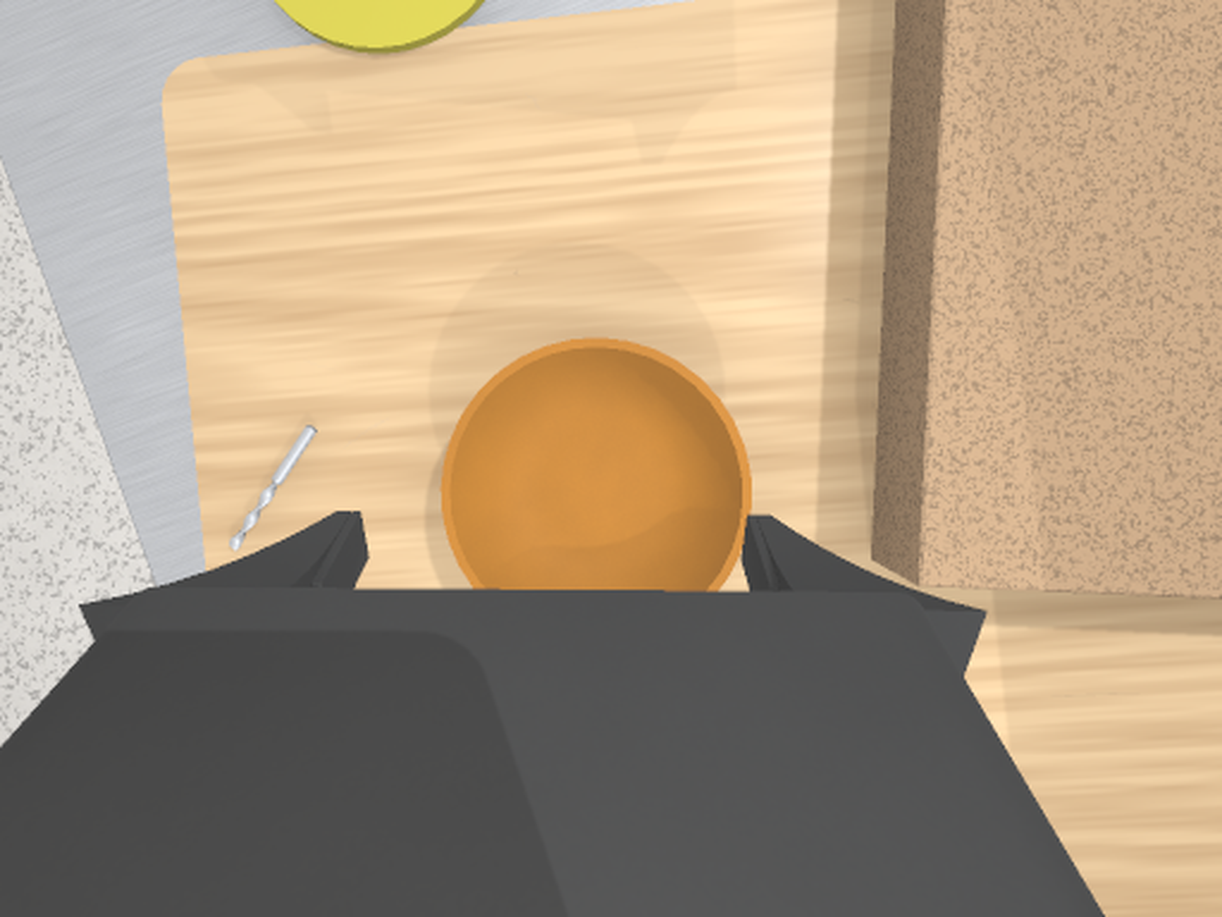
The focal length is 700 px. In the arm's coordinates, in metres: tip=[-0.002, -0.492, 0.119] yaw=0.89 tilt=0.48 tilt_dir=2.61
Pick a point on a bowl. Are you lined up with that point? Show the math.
Bowl: pixel (595, 474)
Spot straight below the gripper: (588, 500)
Error right in the image ≈ 0.002 m
Error up in the image ≈ 0.010 m
Image right, in the arm's axes = (cos(yaw), sin(yaw)) = (cos(0.89), sin(0.89)) = (0.629, 0.777)
Image up, in the arm's axes = (-sin(yaw), cos(yaw)) = (-0.777, 0.629)
Move = error right * image right + error up * image up = 0.002 * (0.629, 0.777) + 0.010 * (-0.777, 0.629) = (-0.007, 0.008) m
Target = tip + move = (-0.002, -0.492) + (-0.007, 0.008) = (-0.009, -0.484) m
Distance to move = sqrt((-0.007)^2 + 0.008^2) = 0.011 m
Lined up (within 0.02 m)? 0.011 < 0.02, so yes
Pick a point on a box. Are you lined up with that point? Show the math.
Box: pixel (1053, 299)
Spot straight below the gripper: (588, 500)
Error right in the image ≈ 0.133 m
Error up in the image ≈ 0.063 m
Image right, in the arm's axes = (cos(yaw), sin(yaw)) = (cos(0.89), sin(0.89)) = (0.629, 0.777)
Image up, in the arm's axes = (-sin(yaw), cos(yaw)) = (-0.777, 0.629)
Move = error right * image right + error up * image up = 0.133 * (0.629, 0.777) + 0.063 * (-0.777, 0.629) = (0.035, 0.143) m
Target = tip + move = (-0.002, -0.492) + (0.035, 0.143) = (0.033, -0.349) m
Distance to move = sqrt(0.035^2 + 0.143^2) = 0.147 m
Lined up (within 0.02 m)? 0.147 >= 0.02, so no
